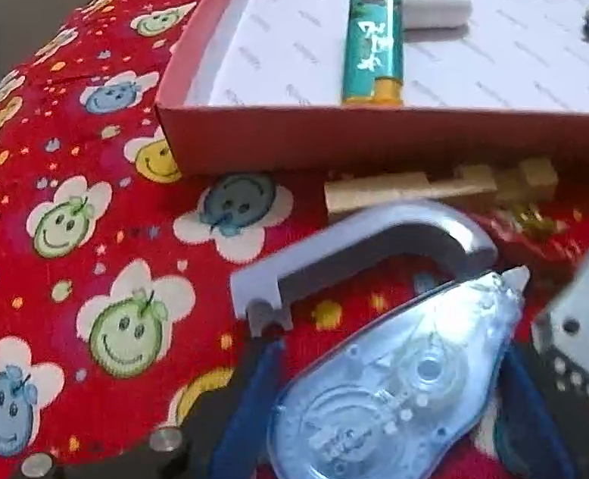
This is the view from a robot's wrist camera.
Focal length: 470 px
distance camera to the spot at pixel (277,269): 4.9 inches
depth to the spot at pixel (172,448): 3.1 inches
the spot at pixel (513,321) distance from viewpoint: 4.3 inches
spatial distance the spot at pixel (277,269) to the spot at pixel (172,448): 2.3 inches
